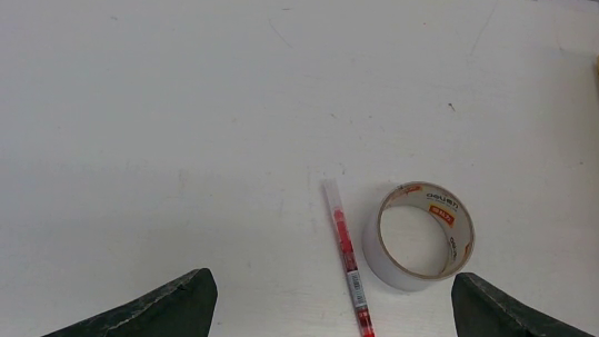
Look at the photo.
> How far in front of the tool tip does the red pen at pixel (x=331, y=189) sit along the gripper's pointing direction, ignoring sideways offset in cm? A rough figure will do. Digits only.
20
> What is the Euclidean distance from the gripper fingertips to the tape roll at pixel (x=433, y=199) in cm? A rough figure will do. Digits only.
25
